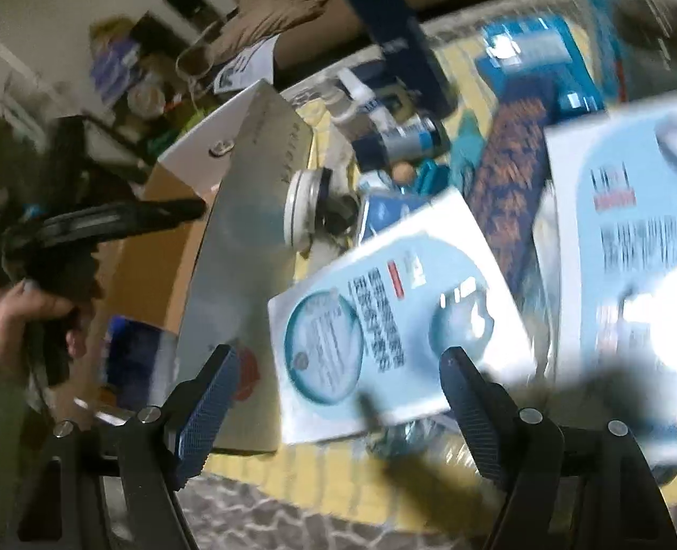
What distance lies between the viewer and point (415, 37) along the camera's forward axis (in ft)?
0.752

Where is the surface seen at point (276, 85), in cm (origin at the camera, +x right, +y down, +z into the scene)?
(-20.9, -63.3, 95.6)

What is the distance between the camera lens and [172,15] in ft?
3.884

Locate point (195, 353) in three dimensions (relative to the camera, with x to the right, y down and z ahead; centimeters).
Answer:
(-9.7, 5.4, 20.2)

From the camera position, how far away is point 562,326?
13.3 cm

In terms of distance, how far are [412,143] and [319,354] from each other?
0.633 feet

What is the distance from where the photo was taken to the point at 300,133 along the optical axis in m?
0.391

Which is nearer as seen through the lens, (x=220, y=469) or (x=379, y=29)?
(x=379, y=29)

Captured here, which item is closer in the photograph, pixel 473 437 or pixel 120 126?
pixel 473 437

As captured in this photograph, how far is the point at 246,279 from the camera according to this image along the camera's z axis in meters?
0.262

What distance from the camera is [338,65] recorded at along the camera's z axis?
0.499m

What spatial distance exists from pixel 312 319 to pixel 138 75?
1.791 meters

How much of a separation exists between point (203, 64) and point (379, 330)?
4.170 ft

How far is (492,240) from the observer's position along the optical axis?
0.169 metres

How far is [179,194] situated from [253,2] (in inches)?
42.15

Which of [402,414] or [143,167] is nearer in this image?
[402,414]

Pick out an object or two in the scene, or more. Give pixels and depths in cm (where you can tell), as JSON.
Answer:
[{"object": "round white jar", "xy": [305, 209], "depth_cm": 26.0}, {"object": "larger sachet", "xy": [668, 279]}, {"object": "silver box wall", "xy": [251, 225], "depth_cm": 28.0}, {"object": "dark patterned packet", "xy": [513, 161], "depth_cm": 17.6}, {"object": "blue packet", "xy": [534, 60], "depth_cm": 22.0}, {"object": "grey patterned cloth", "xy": [347, 535], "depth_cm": 17.9}]

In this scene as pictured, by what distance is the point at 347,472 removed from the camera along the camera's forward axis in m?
0.204
